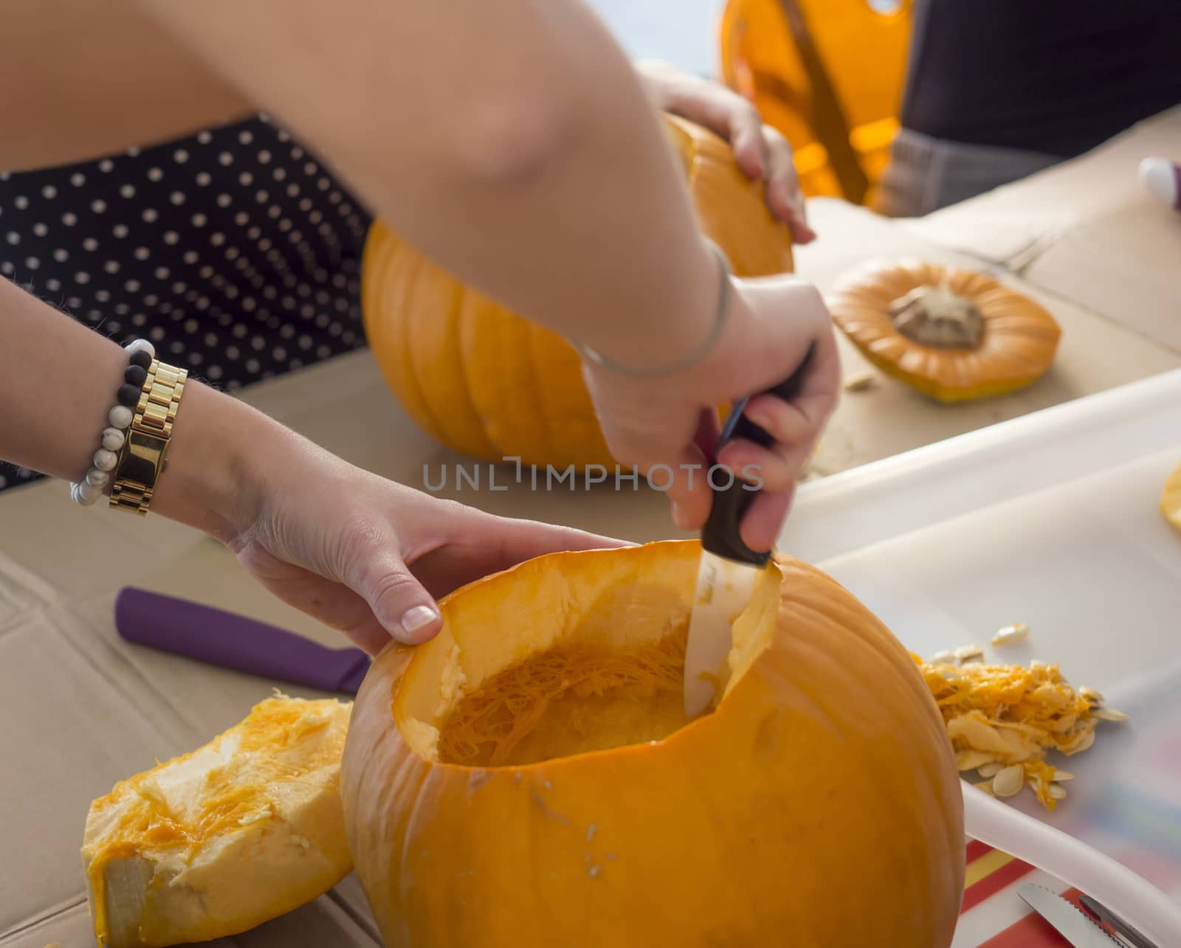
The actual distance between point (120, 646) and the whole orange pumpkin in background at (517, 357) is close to 0.264m.
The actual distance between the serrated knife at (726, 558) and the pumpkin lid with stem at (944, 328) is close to 0.461m.
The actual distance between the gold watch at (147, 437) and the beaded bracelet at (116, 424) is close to 0.014m.
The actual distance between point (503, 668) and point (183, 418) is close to 0.175m.
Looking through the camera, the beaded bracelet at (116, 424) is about 0.679m away.
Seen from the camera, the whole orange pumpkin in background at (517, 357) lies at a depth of 0.903m.
